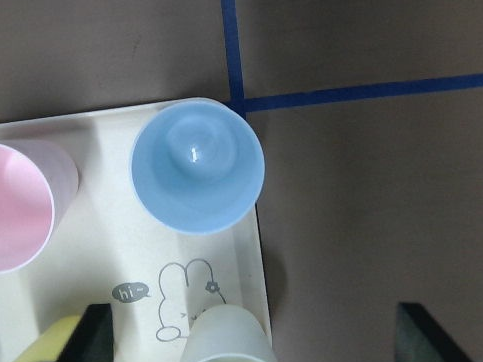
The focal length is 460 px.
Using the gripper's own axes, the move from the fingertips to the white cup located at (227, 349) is 10 mm left, 80 mm down and 114 mm forward.
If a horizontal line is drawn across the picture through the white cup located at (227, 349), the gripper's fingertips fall above it.
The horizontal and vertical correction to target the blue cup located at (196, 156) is 33 mm left and 29 mm up.
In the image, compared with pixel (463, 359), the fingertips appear higher.
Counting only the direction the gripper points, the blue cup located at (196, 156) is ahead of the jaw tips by 187 mm.
